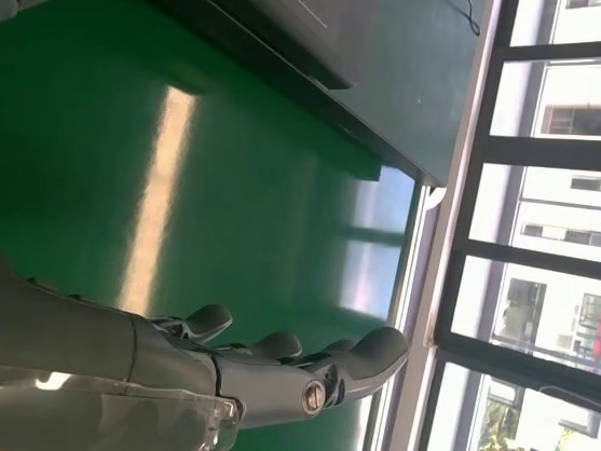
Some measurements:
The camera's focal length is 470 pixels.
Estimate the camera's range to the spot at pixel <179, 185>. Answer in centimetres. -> 31.4
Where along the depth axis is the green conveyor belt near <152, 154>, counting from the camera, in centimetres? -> 29.2
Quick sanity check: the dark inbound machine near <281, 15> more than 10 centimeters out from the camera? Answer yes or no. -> yes
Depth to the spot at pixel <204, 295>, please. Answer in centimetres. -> 34.8
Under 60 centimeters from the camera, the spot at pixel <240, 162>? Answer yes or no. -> yes
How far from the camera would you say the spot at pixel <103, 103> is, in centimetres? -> 26.0
